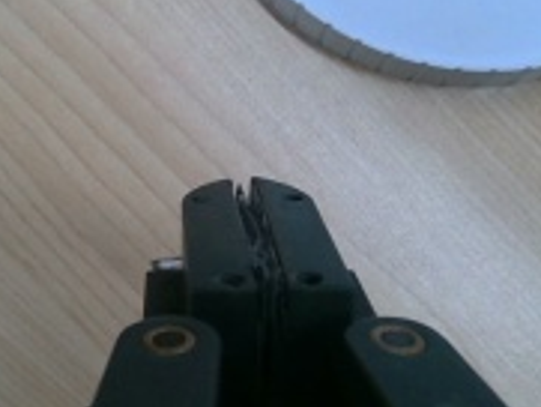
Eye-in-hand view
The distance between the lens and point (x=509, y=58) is 20.0 centimetres.
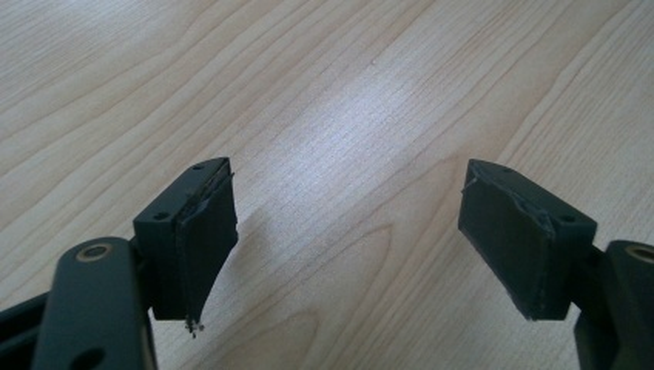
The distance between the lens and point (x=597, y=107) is 14.2 centimetres.
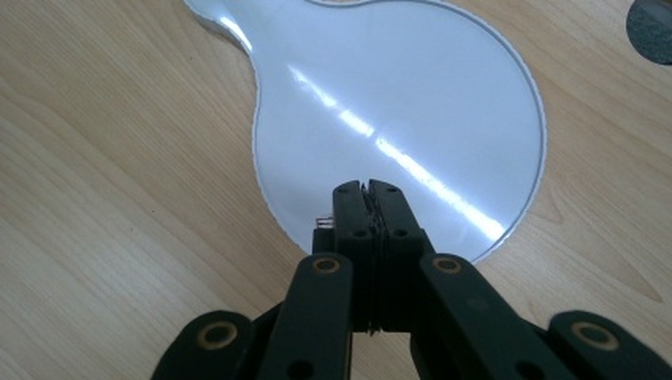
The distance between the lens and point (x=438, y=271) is 7.1 centimetres.
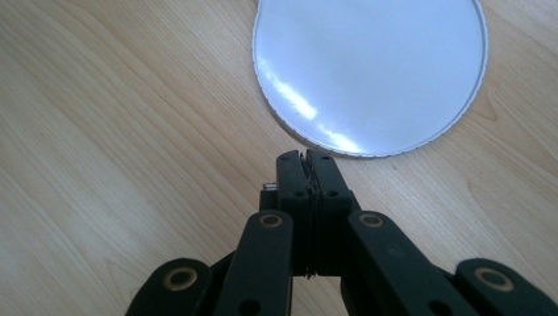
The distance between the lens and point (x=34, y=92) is 23.4 centimetres.
